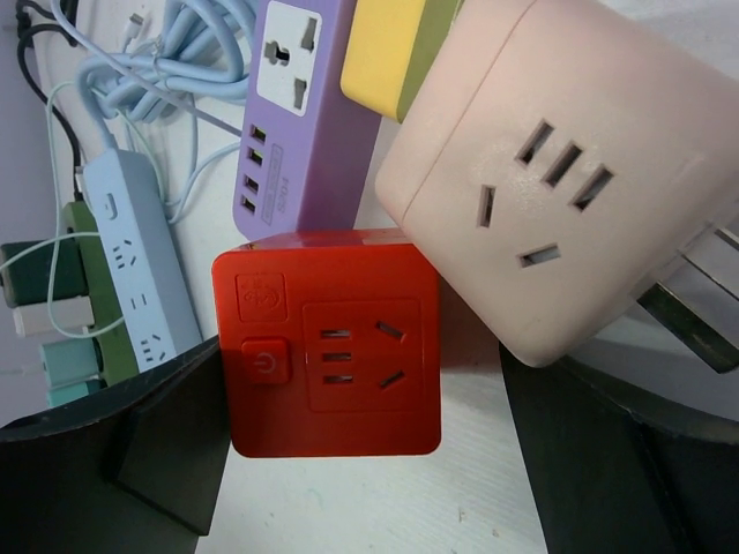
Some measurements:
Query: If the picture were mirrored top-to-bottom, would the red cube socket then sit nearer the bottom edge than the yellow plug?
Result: No.
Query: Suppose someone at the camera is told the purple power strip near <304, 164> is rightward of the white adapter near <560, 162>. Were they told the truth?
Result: No.
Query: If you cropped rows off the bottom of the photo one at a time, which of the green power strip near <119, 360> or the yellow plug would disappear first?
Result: The green power strip.
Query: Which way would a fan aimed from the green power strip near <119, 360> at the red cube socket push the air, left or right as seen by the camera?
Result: Right.
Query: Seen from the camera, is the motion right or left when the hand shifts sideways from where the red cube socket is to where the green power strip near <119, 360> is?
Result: Left.
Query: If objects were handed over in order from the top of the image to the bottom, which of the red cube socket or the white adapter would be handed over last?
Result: The red cube socket.
